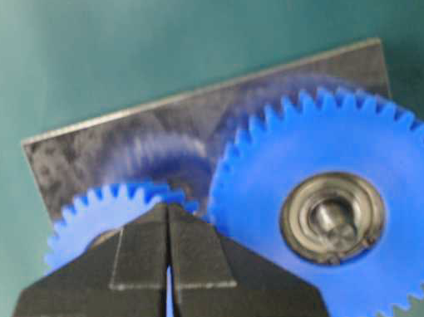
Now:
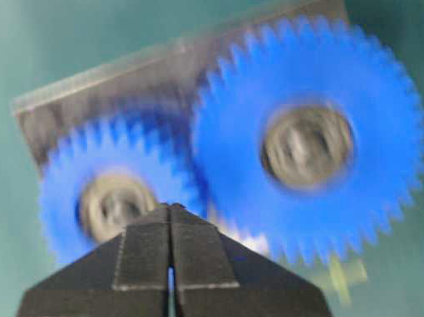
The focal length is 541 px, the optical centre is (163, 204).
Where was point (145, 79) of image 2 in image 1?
[165, 119]
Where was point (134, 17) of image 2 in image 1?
[156, 51]
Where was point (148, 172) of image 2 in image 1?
hidden
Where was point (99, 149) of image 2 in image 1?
[114, 202]
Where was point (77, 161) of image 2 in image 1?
[88, 212]
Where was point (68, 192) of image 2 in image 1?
[76, 243]
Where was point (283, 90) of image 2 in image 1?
[315, 154]
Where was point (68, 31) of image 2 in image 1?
[86, 59]
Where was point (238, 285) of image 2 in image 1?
on the gripper
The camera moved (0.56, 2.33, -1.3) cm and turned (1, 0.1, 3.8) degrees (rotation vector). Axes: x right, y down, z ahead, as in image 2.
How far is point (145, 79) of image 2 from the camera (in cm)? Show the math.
Same point in image 1: (165, 119)
Lens distortion: small
Corrected for the turn = (165, 119) rotated by (-1, -0.1, -3.8) degrees = (159, 129)
Shift in y = 129 - 79 = 50 px
Pixels from centre = 129 - 204 = -75 px
Depth = (focal length · move down - pixels from centre · move ahead) / shift = (541 · 2.33 - (-75) · (-1.3)) / 50 = (1260.53 - 97.5) / 50 = 1163.03 / 50 = 23.3 cm
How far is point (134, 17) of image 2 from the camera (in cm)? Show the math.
Same point in image 1: (156, 51)
Lens distortion: small
Corrected for the turn = (156, 51) rotated by (-1, -0.1, -3.8) degrees = (145, 62)
Shift in y = 62 - 17 = 45 px
Pixels from centre = 62 - 204 = -142 px
Depth = (focal length · move down - pixels from centre · move ahead) / shift = (541 · 2.33 - (-142) · (-1.3)) / 45 = (1260.53 - 184.6) / 45 = 1075.93 / 45 = 23.9 cm
